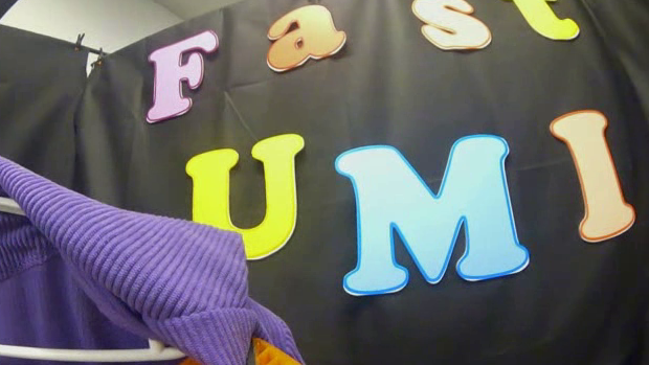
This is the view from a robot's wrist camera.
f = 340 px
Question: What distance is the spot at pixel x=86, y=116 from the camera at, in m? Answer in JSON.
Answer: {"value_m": 0.982}

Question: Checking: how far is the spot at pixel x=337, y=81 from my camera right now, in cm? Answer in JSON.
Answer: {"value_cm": 78.2}

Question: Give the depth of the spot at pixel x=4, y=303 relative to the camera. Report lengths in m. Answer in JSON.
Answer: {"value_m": 0.106}

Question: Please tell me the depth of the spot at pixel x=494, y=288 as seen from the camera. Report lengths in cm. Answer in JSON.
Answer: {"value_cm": 55.4}

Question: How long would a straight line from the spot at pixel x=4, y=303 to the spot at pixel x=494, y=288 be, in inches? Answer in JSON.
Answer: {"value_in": 27.0}

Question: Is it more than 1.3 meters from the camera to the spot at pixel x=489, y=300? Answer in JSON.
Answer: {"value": false}

